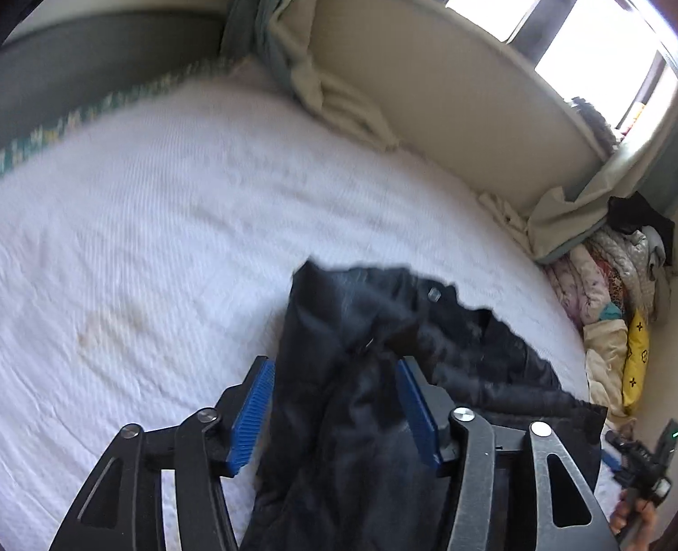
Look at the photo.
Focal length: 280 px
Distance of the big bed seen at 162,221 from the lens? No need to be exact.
26 cm.

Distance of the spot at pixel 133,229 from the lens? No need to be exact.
24 cm.

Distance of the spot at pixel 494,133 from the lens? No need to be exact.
74 cm.

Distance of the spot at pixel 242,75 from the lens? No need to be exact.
68 cm.

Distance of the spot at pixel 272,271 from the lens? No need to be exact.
30 cm.

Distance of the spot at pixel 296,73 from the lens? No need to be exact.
60 cm.

